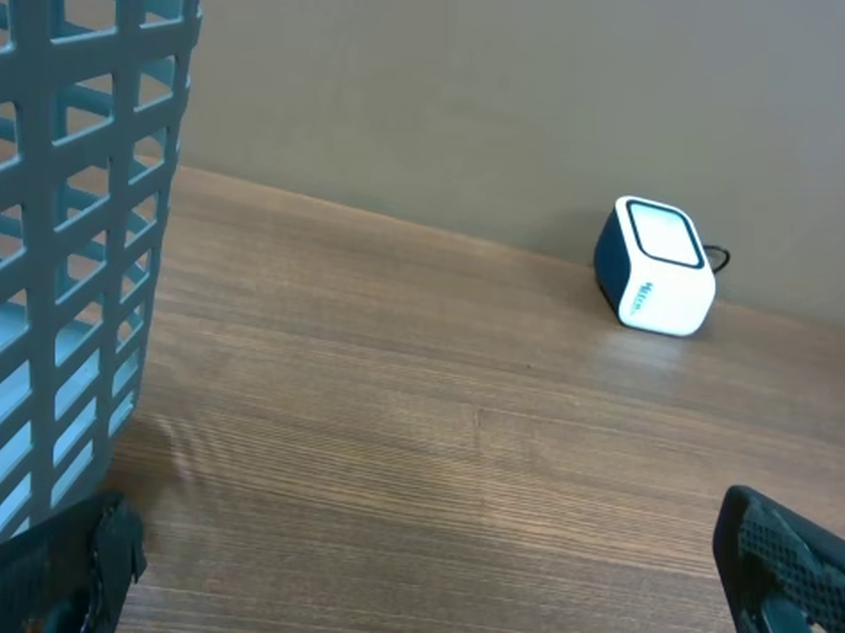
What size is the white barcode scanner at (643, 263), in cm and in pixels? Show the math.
Real size ≈ 11.4 cm
Endpoints: (597, 252), (714, 282)
Apparent size = √((714 - 597)² + (282 - 252)²) = 121 px
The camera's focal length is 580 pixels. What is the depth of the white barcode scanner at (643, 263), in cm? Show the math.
Distance = focal length · real size / apparent size = 580 · 11.4 / 121 = 54.6 cm
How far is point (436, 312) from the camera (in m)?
0.474
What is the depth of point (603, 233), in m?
0.596
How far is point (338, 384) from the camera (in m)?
0.369
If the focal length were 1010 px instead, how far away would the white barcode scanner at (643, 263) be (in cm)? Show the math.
Distance = focal length · real size / apparent size = 1010 · 11.4 / 121 = 95.2 cm
